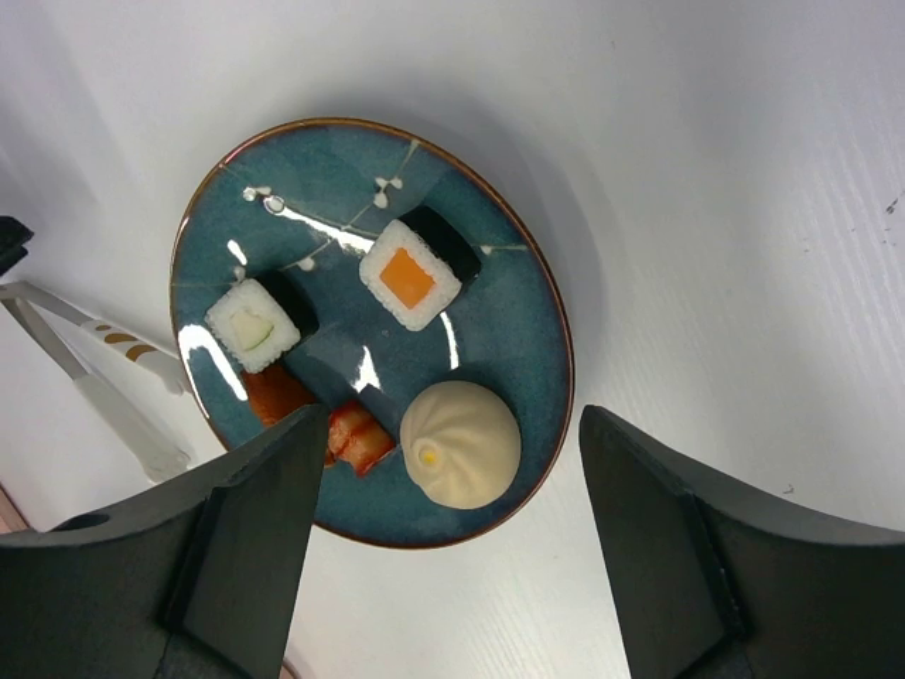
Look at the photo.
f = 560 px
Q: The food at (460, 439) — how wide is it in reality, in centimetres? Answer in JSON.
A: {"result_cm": 5.3}
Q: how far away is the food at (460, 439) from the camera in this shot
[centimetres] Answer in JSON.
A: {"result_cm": 23.5}
